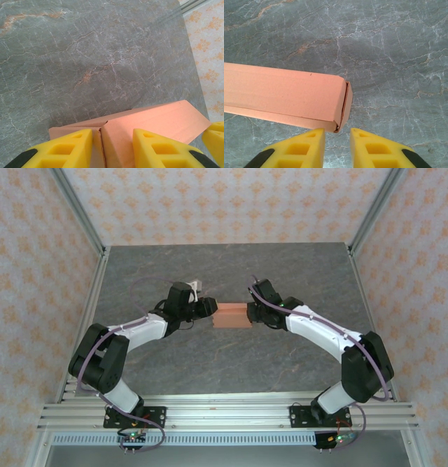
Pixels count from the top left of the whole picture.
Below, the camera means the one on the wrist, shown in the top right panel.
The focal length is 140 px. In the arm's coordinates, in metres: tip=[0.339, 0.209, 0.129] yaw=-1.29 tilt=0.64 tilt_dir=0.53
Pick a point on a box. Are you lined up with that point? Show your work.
Box: pixel (280, 91)
Going straight down, the gripper lands at: (341, 130)
Gap right in the image ≈ -0.046 m
Gap up in the image ≈ 0.030 m
Image right, in the arm's axes = (cos(yaw), sin(yaw)) = (cos(-1.29), sin(-1.29)) = (0.277, -0.961)
Image up, in the arm's axes = (-sin(yaw), cos(yaw)) = (0.961, 0.277)
Move = gap right * image right + gap up * image up = -0.046 * (0.277, -0.961) + 0.030 * (0.961, 0.277) = (0.016, 0.053) m
Goal = tip + move = (0.339, 0.209) + (0.016, 0.053) = (0.355, 0.262) m
Length of the move = sqrt(0.016^2 + 0.053^2) = 0.055 m
Lined up (within 0.02 m)? 0.055 >= 0.02, so no
